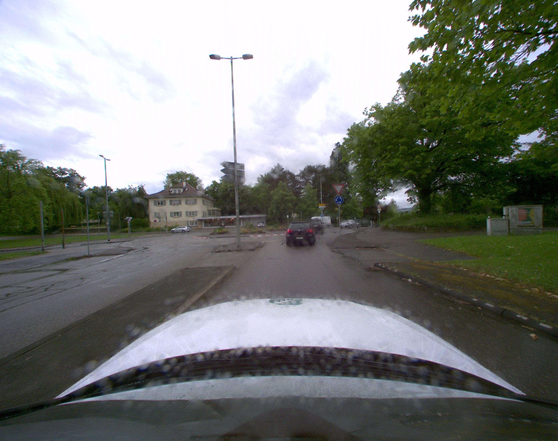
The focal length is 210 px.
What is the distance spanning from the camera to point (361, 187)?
21.6m

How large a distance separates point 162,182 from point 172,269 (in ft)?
247

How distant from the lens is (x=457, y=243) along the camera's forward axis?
370 inches

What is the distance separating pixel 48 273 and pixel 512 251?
16493 millimetres

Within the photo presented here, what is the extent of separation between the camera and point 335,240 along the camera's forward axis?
533 inches

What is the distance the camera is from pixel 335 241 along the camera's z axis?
41.7 feet

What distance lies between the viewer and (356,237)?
50.3 feet

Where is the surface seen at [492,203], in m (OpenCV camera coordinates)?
(25.51, -1.84, 25.36)

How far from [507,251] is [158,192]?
65.6 m

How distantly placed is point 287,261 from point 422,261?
451 centimetres

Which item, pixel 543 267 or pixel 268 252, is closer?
pixel 543 267

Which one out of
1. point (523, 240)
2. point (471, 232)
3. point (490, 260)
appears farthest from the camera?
point (471, 232)

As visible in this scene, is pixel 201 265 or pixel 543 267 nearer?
pixel 543 267

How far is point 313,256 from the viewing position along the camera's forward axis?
856cm

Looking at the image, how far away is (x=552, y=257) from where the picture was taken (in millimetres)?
5625

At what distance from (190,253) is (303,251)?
5893 millimetres

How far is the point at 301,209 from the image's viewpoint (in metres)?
51.3

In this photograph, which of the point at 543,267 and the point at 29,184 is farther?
the point at 29,184

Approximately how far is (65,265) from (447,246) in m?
17.2

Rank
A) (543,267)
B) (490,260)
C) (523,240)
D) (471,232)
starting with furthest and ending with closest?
(471,232), (523,240), (490,260), (543,267)

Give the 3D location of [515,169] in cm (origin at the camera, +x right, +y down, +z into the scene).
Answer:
(1794, -380, 1609)

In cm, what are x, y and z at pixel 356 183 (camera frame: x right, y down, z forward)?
(878, -420, 2481)

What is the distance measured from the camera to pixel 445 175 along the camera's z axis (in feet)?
72.9
